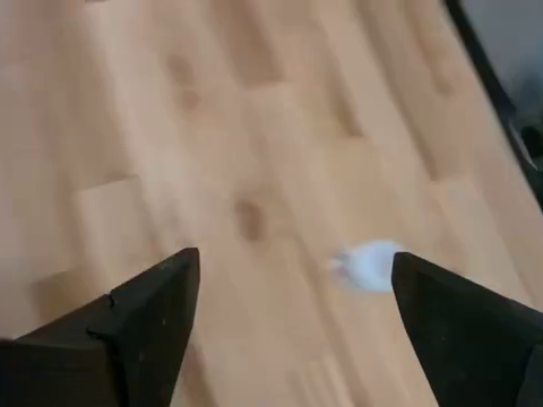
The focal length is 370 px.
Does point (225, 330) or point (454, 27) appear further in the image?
point (454, 27)

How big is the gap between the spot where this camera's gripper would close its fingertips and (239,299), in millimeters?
169

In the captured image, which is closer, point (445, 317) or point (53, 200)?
point (445, 317)

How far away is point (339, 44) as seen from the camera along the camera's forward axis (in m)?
0.34

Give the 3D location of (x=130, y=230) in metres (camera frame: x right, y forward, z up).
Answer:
(-0.102, 0.263, -0.019)

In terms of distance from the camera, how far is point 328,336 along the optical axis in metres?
0.27

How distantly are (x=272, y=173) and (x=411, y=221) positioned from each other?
0.411 feet

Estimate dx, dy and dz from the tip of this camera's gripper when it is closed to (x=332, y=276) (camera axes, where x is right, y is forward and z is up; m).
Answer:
(0.038, 0.176, -0.037)

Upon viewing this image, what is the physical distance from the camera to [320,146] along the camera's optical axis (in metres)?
0.31

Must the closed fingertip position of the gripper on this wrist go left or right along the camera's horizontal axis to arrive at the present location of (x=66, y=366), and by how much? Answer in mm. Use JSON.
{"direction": "left", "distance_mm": 36}

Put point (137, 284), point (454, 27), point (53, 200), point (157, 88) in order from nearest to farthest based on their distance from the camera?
point (137, 284)
point (53, 200)
point (157, 88)
point (454, 27)

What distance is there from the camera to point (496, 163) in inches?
13.51

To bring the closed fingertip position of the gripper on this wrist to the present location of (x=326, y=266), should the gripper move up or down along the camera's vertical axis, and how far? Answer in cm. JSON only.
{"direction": "down", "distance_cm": 2.9}

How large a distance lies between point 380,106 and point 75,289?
288mm

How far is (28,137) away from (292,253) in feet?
0.70

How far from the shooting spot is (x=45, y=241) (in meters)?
0.25

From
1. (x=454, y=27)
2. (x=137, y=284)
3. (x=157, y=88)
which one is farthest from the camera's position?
(x=454, y=27)

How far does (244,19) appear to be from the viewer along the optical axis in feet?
1.06

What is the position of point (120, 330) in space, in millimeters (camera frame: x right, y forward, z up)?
(-26, 61, -22)

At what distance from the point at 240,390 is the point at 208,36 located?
281 millimetres

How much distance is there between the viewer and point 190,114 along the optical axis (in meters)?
0.29

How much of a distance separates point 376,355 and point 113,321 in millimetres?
257

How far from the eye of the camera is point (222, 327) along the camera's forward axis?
26.0 cm

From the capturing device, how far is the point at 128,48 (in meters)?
0.29

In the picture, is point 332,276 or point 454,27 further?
point 454,27

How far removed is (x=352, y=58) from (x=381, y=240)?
16.9 cm

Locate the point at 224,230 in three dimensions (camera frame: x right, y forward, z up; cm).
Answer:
(-3.6, 27.7, -2.0)
